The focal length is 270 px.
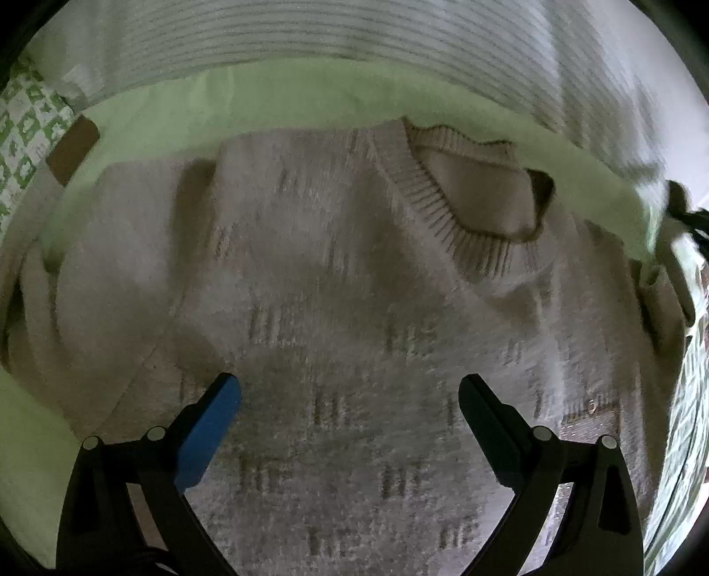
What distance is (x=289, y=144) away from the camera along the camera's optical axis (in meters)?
0.16

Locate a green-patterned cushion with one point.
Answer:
(22, 133)

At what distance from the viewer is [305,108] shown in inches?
6.87

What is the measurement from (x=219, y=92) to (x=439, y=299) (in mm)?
237

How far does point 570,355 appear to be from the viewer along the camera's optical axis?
154 millimetres

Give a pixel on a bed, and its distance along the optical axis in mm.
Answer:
(275, 101), 173 mm

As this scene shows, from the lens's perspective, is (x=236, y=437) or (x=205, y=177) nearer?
(x=236, y=437)

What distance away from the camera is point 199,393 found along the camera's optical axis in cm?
10.6

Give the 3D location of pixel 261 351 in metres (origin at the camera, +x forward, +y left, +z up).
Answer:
(0.117, 0.042, -0.028)

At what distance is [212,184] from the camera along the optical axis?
0.14 m

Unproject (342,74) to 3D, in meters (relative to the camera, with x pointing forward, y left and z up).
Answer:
(0.175, 0.009, 0.175)

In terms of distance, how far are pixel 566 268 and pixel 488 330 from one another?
0.400ft

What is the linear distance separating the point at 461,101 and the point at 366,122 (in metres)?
0.09

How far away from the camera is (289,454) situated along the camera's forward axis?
0.10m

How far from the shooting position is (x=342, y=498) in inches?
3.84

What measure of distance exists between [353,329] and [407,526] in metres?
0.10

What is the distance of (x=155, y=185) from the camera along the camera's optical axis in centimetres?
13.2

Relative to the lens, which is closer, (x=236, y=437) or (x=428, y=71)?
(x=236, y=437)

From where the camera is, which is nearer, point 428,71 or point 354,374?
point 354,374
